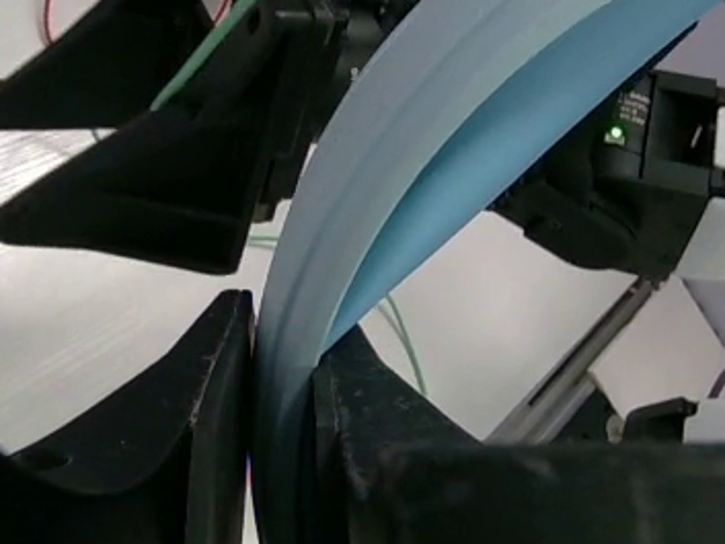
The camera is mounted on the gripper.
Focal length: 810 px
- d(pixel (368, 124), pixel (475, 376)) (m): 0.544
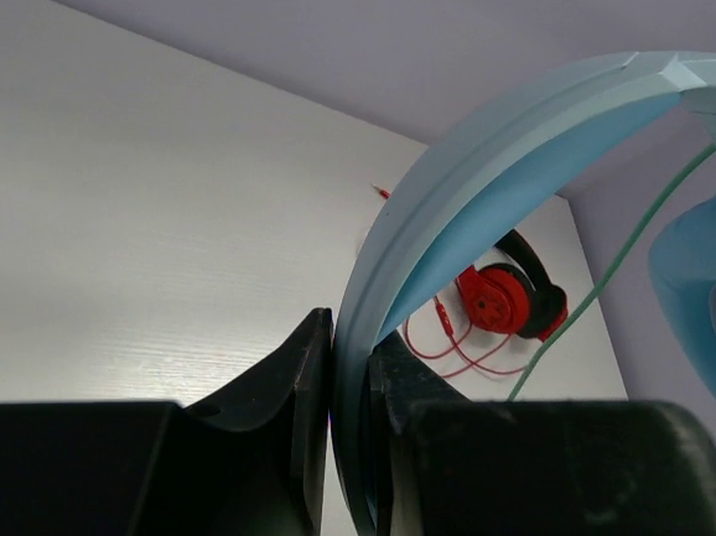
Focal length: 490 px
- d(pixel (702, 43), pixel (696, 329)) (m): 0.634
